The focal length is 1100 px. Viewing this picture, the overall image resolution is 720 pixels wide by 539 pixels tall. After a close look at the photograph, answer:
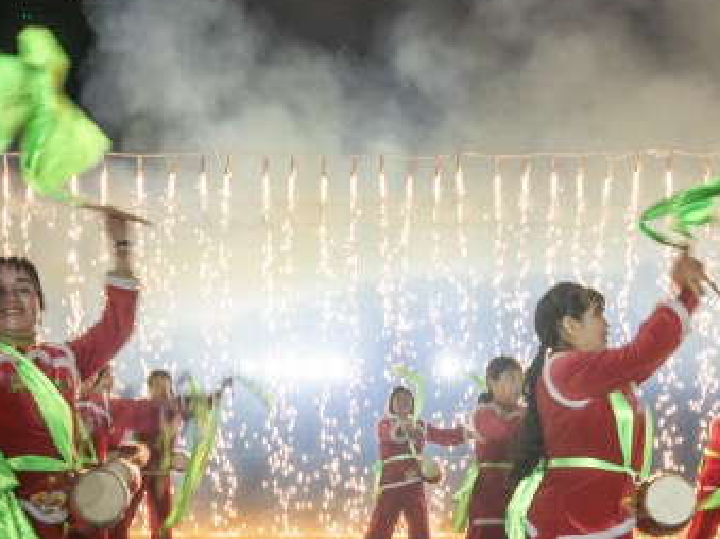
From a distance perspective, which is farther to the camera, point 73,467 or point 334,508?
point 334,508

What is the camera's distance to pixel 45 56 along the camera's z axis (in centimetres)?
326

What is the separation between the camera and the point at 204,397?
624cm

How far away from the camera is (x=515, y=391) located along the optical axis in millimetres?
6290

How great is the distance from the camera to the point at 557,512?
125 inches

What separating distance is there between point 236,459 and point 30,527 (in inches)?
573

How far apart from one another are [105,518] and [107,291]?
69 cm

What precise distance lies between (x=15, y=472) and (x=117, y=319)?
0.54m

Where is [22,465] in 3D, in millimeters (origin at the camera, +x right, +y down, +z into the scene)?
(-893, 541, 3153)

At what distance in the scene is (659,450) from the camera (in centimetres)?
1671

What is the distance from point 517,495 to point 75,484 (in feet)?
4.27

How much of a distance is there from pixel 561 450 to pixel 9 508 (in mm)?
1519

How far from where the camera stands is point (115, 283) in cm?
344

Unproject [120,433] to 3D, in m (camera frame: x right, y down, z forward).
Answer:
(-1.55, 1.11, 7.63)

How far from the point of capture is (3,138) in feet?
10.3

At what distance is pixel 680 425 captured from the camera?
50.8ft

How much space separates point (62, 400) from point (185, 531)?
12.6 meters

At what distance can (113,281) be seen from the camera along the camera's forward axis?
11.3 ft

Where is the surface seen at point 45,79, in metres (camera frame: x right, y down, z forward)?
(-0.82, -0.49, 3.24)
